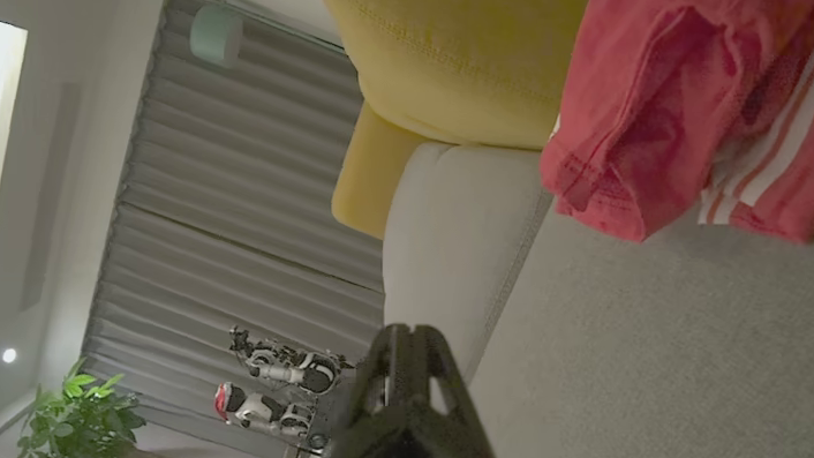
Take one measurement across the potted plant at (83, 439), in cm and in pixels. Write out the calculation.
Physical size ≈ 62.7 cm
Edge pixels: (24, 420), (129, 454)
Size in pixels = √((129 − 24)² + (454 − 420)²) = 110 px
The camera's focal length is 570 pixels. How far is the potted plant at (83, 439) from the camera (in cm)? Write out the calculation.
Depth = focal length × physical size / size in pixels = 570 × 62.7 / 110 = 324.9 cm
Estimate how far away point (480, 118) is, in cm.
73.9
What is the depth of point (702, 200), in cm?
25.6
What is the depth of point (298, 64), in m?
3.619
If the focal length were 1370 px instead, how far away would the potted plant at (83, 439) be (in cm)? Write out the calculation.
Depth = focal length × physical size / size in pixels = 1370 × 62.7 / 110 = 780.9 cm
